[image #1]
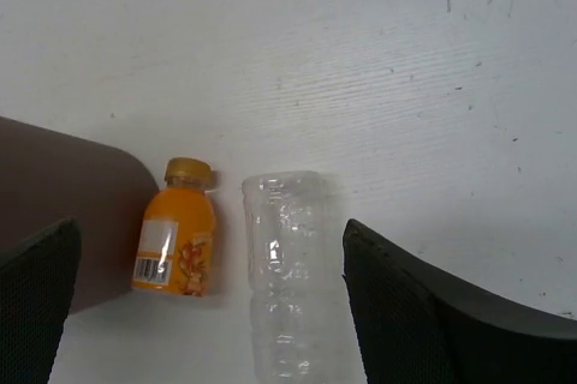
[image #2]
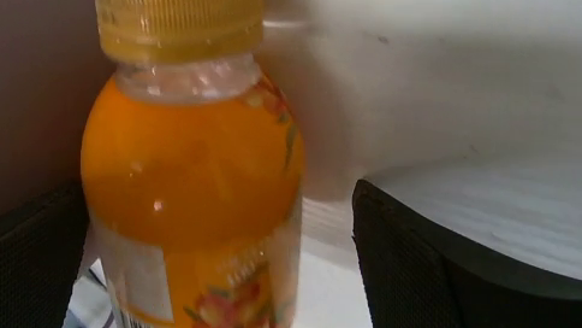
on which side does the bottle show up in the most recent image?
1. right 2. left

2. left

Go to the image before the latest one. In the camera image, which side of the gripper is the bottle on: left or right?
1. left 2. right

1. left

